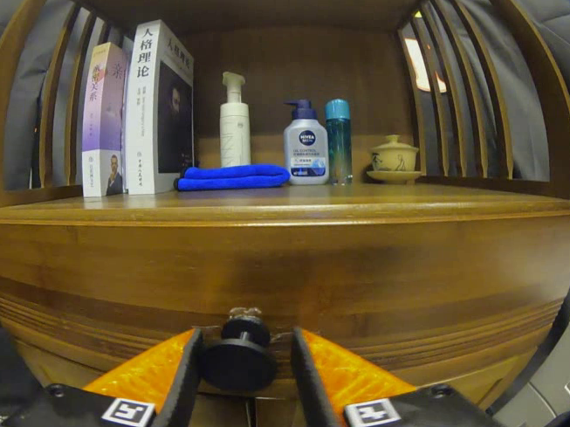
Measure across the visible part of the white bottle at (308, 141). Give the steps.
Real span ≈ 6.1 cm
Endpoints: (283, 143), (327, 141)
Span in pixels = √((327 - 283)² + (143 - 141)²) = 44 px
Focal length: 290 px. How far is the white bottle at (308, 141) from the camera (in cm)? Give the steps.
Distance = focal length · real span / span in pixels = 290 · 6.1 / 44 = 40.2 cm
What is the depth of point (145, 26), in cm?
27.1
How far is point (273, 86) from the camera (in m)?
0.460
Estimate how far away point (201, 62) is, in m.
0.461
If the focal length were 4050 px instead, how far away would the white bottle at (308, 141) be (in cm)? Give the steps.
Distance = focal length · real span / span in pixels = 4050 · 6.1 / 44 = 561.5 cm
